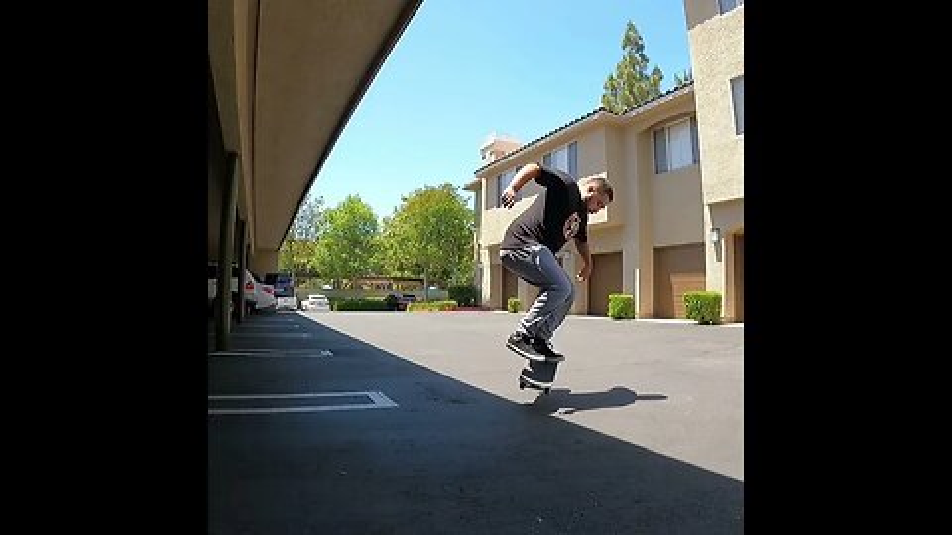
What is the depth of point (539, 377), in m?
4.453
